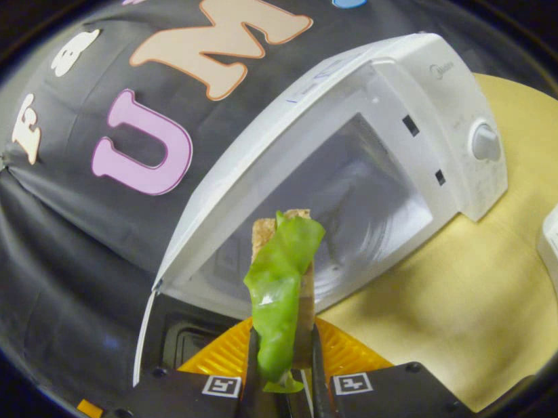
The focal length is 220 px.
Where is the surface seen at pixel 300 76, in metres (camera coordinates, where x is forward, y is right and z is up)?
(0.412, 0.049, 0.350)

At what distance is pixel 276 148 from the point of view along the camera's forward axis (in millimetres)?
154

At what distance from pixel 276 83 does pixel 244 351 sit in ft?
1.73

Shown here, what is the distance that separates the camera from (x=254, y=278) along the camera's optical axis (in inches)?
4.55

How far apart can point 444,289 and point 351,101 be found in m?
0.27

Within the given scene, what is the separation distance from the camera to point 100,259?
56.0 centimetres

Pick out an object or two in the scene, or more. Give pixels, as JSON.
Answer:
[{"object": "white microwave", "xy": [443, 113]}]

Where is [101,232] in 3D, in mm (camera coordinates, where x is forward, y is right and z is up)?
(571, -628, -72)

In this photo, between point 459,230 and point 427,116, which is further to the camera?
point 459,230

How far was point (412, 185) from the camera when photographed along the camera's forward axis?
0.636ft

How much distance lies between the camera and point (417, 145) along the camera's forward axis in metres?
0.16

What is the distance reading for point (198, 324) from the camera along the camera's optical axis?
0.683 feet

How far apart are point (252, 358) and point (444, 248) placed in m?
0.29

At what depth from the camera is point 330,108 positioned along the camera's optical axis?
0.14 metres

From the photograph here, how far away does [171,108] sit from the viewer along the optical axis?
1.357 ft

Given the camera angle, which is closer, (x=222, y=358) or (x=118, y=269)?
(x=222, y=358)

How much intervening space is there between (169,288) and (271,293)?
178mm
